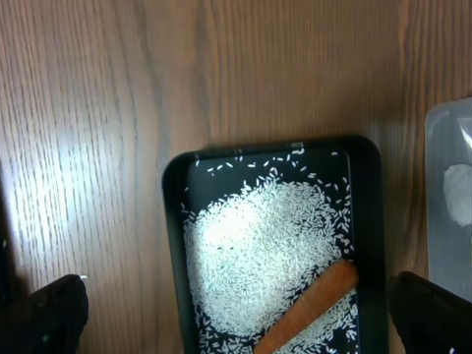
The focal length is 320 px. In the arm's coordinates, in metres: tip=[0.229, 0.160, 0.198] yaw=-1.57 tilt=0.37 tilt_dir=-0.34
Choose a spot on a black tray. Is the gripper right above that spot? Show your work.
Black tray: at (354, 163)
Spot straight below the gripper: (205, 190)
Error right in the image ≈ 0.142 m
Error up in the image ≈ 0.027 m
Image right, in the arm's axes = (cos(yaw), sin(yaw)) = (cos(-1.57), sin(-1.57)) = (0.001, -1.000)
Image up, in the arm's axes = (-sin(yaw), cos(yaw)) = (1.000, 0.001)
Move = error right × image right + error up × image up = 0.142 × (0.001, -1.000) + 0.027 × (1.000, 0.001) = (0.027, -0.142) m
Target = tip + move = (0.229, 0.160) + (0.027, -0.142) = (0.256, 0.018) m
Length of the move = √(0.027² + (-0.142)²) = 0.145 m
Lined up (within 0.02 m)? 0.145 ≥ 0.02, so no
